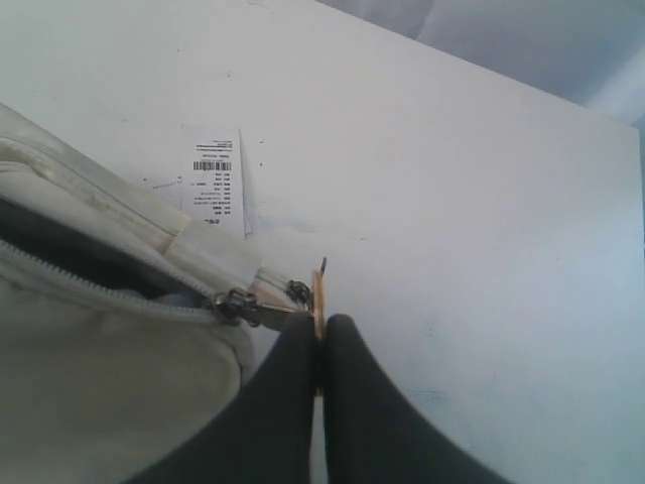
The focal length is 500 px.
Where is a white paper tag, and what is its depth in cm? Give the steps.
Location: (212, 153)
Edge pixels: (183, 182), (242, 181)
Apparent span = sqrt((242 - 183)**2 + (182 - 181)**2) = 59 px
Physical span ~ 4.8 cm
Depth = focal length * physical span / apparent span = 500 * 4.8 / 59 = 40.7 cm
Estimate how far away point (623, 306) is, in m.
0.448
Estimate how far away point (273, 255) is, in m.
0.395
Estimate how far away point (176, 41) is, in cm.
46.4
